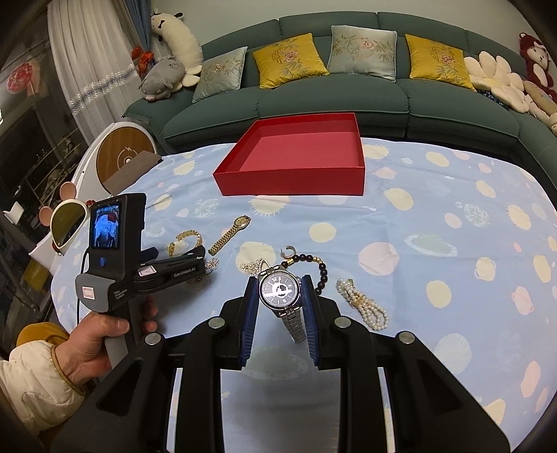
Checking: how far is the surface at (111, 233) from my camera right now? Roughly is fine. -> 6 in.
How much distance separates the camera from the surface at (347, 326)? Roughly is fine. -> Around 3 in.
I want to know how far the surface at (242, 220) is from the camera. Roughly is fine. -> It's 12 in away.
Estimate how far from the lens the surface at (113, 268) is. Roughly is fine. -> The camera is 6 in from the surface at (113, 268).
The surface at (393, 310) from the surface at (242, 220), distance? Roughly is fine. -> Roughly 9 in in a straight line.
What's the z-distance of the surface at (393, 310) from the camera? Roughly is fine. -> The surface at (393, 310) sits about 7 in away.
